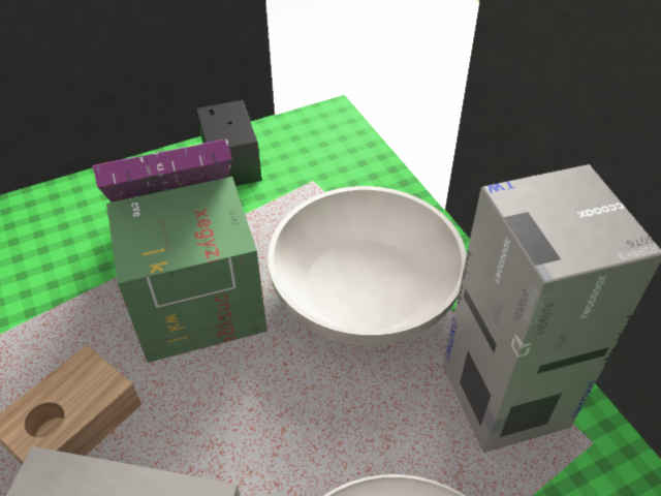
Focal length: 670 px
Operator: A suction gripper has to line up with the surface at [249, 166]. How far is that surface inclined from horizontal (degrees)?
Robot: 90
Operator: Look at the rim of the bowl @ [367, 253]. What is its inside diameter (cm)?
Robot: 14.1
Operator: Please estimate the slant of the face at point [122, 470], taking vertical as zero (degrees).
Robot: 90
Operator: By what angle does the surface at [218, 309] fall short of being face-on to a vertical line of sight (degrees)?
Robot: 90
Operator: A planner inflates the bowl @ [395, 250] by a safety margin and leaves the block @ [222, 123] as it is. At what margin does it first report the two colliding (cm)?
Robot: 8.4
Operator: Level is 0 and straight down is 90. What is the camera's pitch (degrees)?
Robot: 48
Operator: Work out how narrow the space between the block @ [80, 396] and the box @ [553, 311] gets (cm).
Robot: 21.5
